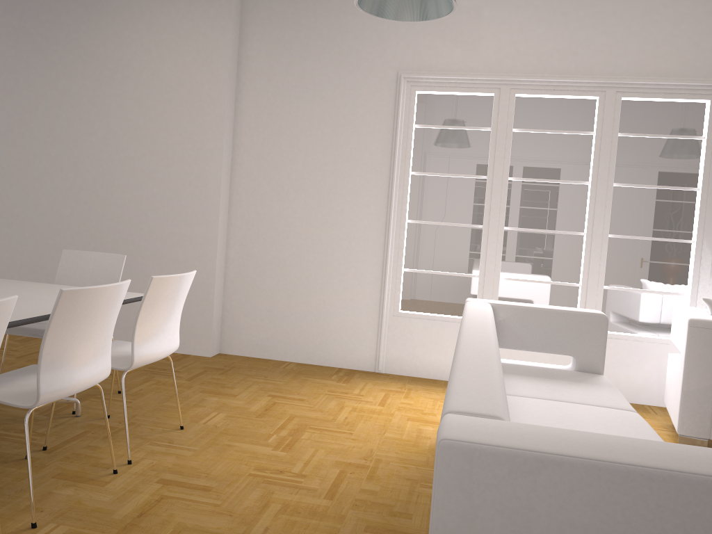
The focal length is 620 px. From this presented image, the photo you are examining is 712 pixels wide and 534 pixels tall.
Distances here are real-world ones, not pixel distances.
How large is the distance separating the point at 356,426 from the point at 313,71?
3.01 m

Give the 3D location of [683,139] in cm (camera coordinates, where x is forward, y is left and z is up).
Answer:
(475, -252, 88)

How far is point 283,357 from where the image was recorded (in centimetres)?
540

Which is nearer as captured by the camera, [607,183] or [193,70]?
[607,183]

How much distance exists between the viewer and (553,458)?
118 centimetres

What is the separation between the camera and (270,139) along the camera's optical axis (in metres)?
5.35

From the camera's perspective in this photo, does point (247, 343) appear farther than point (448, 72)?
Yes

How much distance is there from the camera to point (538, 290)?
5.00 metres

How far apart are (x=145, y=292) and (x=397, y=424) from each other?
71.3 inches

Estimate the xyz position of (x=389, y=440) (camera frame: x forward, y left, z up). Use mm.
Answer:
(3613, -194, -1092)

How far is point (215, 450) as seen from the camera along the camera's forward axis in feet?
10.7

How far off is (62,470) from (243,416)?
117cm

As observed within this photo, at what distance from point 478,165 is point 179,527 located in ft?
11.8

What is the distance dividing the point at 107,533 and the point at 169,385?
81.5 inches

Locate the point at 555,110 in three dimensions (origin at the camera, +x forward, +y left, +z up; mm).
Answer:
(4924, -1591, 1149)

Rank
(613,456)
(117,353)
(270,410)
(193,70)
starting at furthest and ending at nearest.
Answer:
(193,70), (270,410), (117,353), (613,456)

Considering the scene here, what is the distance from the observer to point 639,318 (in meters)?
4.85

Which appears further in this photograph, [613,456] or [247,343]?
[247,343]

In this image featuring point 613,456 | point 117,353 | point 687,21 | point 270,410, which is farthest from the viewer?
point 687,21

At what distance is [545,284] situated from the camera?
4987 millimetres

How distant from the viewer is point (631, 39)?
4745 mm

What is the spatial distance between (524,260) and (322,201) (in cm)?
175

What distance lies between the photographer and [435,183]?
5.13m
